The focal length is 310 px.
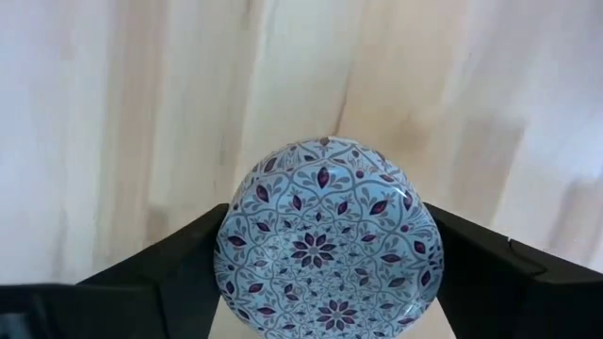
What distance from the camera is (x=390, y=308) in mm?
87

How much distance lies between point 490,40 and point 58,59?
19.8 cm

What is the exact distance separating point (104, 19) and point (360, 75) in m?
0.119

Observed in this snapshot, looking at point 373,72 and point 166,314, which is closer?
point 166,314

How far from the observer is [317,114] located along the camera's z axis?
0.144 meters

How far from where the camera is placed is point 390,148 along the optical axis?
14.7cm

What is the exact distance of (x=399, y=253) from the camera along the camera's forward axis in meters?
0.081

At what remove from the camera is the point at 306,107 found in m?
0.144

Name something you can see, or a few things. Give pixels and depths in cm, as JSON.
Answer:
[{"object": "patterned round holder", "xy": [329, 250], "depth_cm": 8.2}]

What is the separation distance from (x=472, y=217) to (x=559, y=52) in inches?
3.24

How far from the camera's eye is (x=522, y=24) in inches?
5.18

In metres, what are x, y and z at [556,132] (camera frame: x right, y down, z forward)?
(0.119, -0.017, 0.141)

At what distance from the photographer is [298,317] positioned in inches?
3.50

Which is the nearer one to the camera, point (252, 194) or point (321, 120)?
point (252, 194)

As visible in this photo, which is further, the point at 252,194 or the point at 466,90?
the point at 466,90

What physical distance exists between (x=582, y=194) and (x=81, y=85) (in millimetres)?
247

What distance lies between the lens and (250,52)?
139 mm

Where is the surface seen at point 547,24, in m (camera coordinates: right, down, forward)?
(0.107, -0.062, 0.131)
